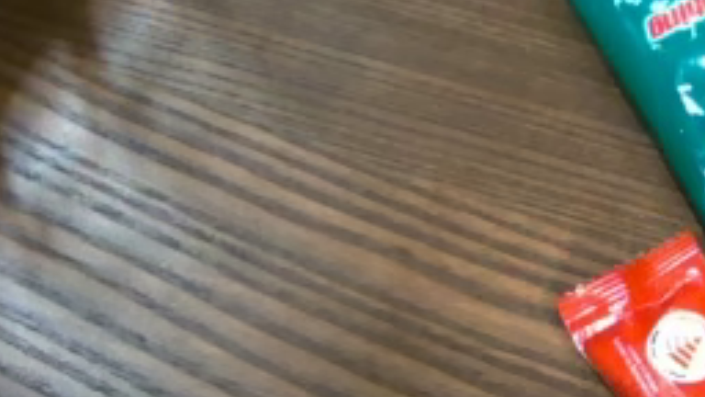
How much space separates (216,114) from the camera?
220mm

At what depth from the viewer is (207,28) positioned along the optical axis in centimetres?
23.1

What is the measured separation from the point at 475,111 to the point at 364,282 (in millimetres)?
51

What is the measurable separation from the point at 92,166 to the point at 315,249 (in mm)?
55

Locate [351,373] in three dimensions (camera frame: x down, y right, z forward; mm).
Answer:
(37, 0, 192)

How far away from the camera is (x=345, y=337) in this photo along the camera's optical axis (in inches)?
7.70

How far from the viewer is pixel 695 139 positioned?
0.656ft

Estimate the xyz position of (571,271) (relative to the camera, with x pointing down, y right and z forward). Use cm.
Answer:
(1.7, 5.0, 20.0)

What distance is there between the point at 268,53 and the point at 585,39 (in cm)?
8.1

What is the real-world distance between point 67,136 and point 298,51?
0.057 metres

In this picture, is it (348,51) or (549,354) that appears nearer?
(549,354)

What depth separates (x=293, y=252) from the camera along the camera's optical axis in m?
0.205

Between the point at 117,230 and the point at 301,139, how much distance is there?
0.046 metres

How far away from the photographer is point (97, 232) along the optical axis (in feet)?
0.682

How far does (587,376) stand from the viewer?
0.190 metres

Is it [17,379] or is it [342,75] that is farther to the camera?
[342,75]

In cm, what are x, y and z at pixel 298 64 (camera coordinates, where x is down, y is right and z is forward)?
(-3.3, -1.3, 22.6)

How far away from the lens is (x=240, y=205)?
0.210 meters

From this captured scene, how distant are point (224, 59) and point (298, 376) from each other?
8.2cm

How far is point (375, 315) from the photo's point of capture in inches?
7.77

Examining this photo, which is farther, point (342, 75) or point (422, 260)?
point (342, 75)
